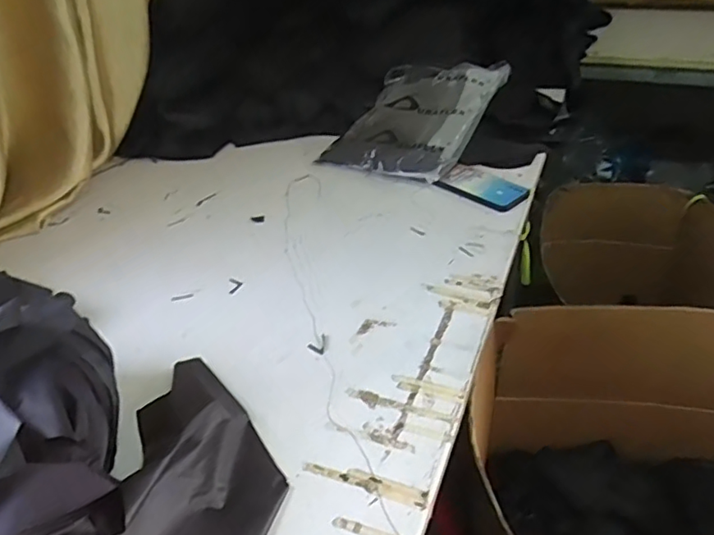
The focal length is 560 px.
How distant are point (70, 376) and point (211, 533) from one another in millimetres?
181

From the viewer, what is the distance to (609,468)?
42.50 inches

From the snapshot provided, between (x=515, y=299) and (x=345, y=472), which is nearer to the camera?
(x=345, y=472)

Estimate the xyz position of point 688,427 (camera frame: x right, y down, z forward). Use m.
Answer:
(0.621, 0.299, 1.054)

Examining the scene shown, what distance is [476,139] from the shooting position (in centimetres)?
103.8

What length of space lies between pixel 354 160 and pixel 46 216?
0.540m

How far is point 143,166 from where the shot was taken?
111.5cm

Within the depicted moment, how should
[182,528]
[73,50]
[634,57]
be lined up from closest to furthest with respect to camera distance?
[182,528]
[73,50]
[634,57]

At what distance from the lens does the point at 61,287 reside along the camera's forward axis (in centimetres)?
79.0

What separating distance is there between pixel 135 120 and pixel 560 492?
3.632ft

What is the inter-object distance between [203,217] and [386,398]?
0.494 metres

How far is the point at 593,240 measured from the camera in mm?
1476

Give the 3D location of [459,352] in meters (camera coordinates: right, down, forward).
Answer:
(0.121, 0.100, 0.660)

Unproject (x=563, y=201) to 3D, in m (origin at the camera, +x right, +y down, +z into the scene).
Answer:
(0.523, -0.167, 1.426)

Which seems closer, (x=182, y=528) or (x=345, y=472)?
(x=182, y=528)

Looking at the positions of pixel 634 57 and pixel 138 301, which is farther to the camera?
pixel 634 57

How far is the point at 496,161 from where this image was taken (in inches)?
40.66

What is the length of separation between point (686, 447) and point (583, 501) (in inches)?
8.82

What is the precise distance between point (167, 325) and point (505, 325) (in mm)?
544

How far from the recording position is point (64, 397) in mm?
450

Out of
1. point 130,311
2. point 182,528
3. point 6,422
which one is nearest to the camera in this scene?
point 6,422

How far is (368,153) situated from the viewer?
103.7 cm

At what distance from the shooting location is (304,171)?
105.6cm
